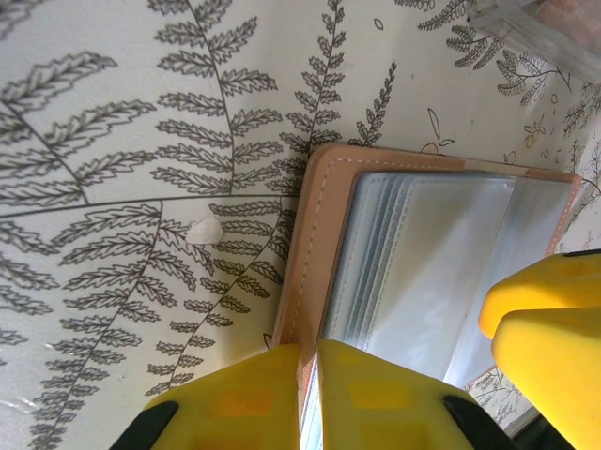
Roughly how far is pixel (140, 253) from pixel (374, 328) in the actual scene in m? Tell me briefly.
Answer: roughly 0.065 metres
please estimate depth for pixel (433, 202)
Measure in m. Tell me briefly.
Answer: 0.096 metres from the camera.
From this vantage point, how far off is pixel (473, 231) in m? Tell me briefly.
Answer: About 0.115 metres from the camera.
What distance is pixel (374, 328) from the camera at in m? Tell me briefly.
Answer: 0.102 metres from the camera.
Give me the depth of pixel (310, 163). Measure in m. Answer in a sentence.
Answer: I'd say 0.077 metres.
